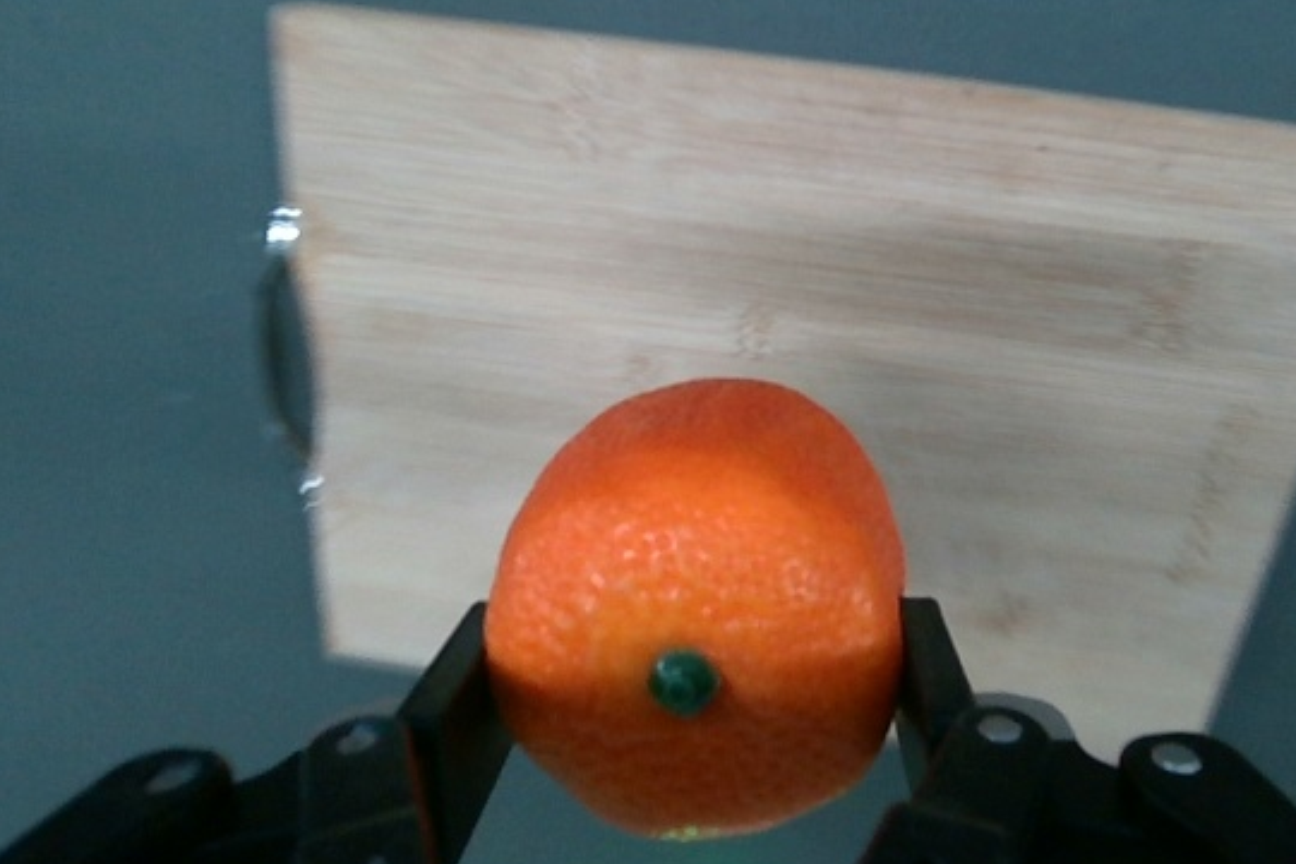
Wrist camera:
### How far into the scene is the orange, counting from the camera?
About 12.5 cm

### I'd like to know the width of the orange.
About 6.0 cm

### Could you estimate how far the wooden cutting board is from the camera?
About 28.4 cm

